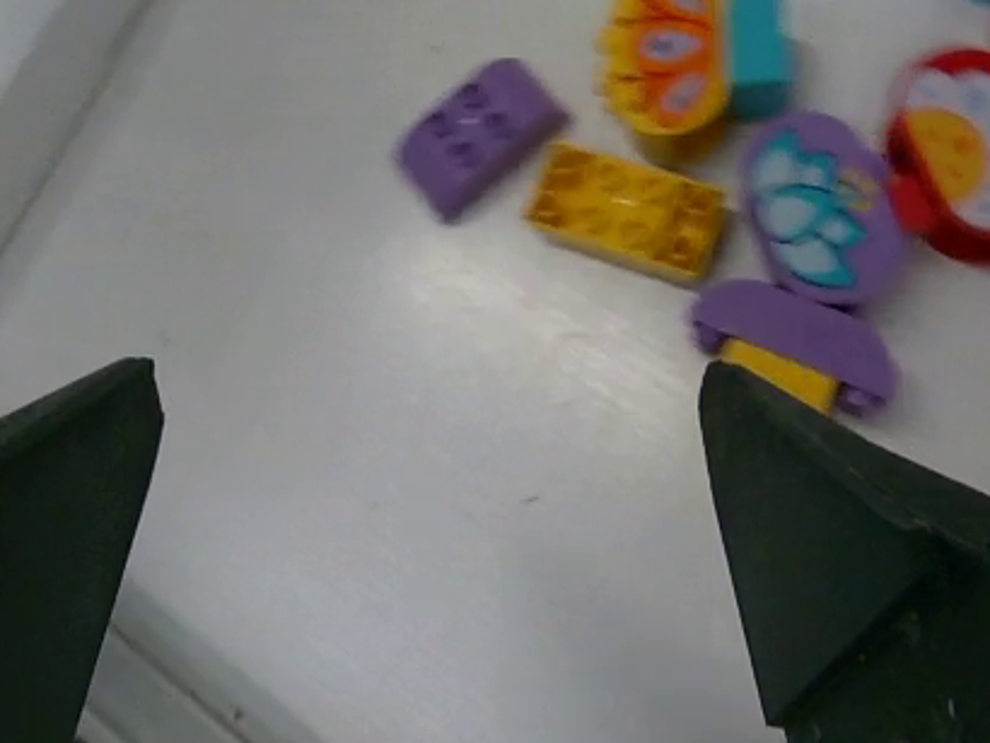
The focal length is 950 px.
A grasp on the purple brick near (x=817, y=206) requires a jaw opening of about 40 mm.
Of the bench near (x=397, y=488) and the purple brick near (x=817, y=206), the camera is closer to the purple brick.
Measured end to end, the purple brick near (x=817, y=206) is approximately 65 mm.
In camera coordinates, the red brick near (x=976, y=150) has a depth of 278 mm.
